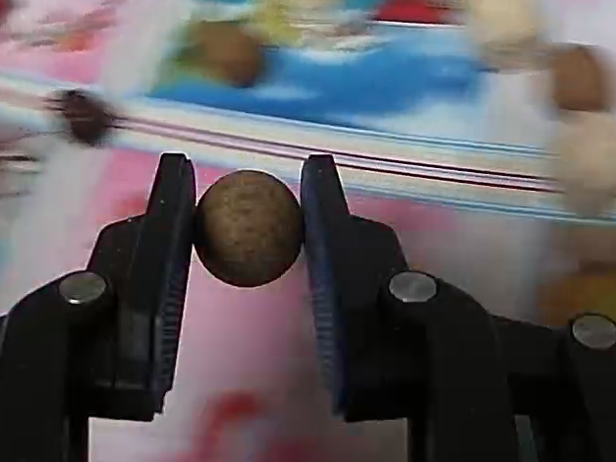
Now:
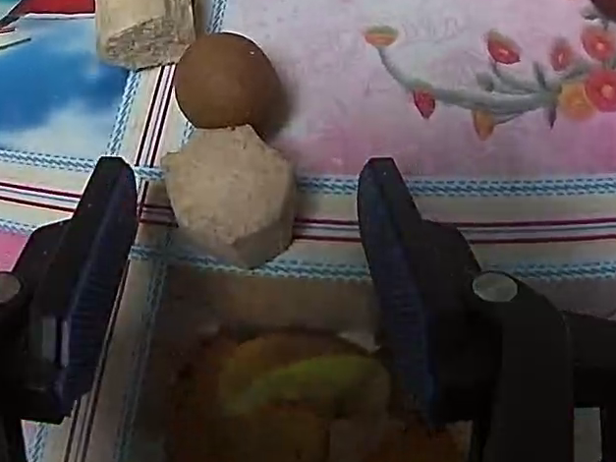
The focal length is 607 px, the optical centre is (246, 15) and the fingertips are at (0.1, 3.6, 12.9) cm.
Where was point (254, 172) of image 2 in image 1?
out of view
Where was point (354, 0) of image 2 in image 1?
out of view
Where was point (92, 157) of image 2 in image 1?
[477, 140]
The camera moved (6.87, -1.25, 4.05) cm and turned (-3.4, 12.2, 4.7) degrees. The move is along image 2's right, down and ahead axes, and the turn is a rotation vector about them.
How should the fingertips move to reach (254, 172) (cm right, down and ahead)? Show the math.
In image 1: out of view, so can't triangulate
Estimated depth: about 11.7 cm
Right of the camera = (x - centre x) * depth / focal length = (254 - 246) * 11.7 / 607 = 0.2 cm
Down from the camera = (y - centre y) * depth / focal length = (172 - 15) * 11.7 / 607 = 3.0 cm
Offset = (right, down, depth) - fingertips = (0.2, 3.0, 11.7) - (0.1, 3.6, 12.9) = (0.1, -0.6, -1.2) cm
If I closed now, would that point be between the fingertips? yes
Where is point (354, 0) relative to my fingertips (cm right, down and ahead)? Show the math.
In image 1: out of view, so can't triangulate
Estimated depth: about 16.0 cm
Right of the camera = (x - centre x) * depth / focal length = (354 - 246) * 16.0 / 607 = 2.8 cm
Down from the camera = (y - centre y) * depth / focal length = (0 - 15) * 16.0 / 607 = -0.4 cm
Offset = (right, down, depth) - fingertips = (2.8, -0.4, 16.0) - (0.1, 3.6, 12.9) = (2.7, -4.0, 3.1) cm
If I closed now, would that point be between the fingertips? no
